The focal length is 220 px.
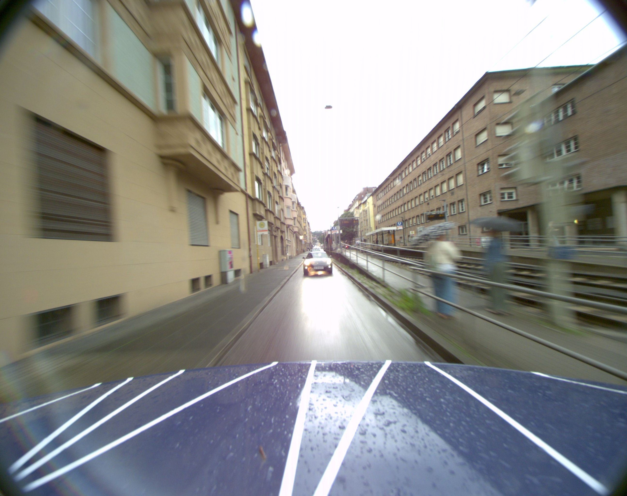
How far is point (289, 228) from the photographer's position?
3643 cm

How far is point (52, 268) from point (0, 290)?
647 mm

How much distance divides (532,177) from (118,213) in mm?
7769

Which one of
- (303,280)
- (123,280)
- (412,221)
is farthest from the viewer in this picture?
(412,221)

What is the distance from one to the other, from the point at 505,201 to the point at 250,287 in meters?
26.5

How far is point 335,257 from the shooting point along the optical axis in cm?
2465

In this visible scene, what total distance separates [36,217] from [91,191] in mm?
1119

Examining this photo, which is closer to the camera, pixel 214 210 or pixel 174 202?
pixel 174 202

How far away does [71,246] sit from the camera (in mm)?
3948

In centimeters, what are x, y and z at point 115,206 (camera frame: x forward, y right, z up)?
(484, -436, 97)

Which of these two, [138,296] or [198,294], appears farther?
[198,294]

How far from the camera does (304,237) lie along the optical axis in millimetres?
70458

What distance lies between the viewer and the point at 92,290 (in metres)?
4.20

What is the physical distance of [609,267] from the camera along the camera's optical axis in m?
8.21

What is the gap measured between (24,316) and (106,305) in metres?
1.26

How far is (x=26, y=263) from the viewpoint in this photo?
3274 mm

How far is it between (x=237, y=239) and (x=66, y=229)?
28.1 ft

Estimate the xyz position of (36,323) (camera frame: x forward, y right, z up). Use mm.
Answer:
(3327, -4199, -1103)

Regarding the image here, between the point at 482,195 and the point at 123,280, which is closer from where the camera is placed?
the point at 123,280

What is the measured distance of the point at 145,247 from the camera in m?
5.59

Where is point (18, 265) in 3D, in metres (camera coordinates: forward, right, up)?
(3.18, -4.28, -0.22)

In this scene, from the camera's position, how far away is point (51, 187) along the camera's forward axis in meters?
3.73

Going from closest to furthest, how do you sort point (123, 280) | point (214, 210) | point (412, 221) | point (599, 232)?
point (123, 280) → point (214, 210) → point (599, 232) → point (412, 221)
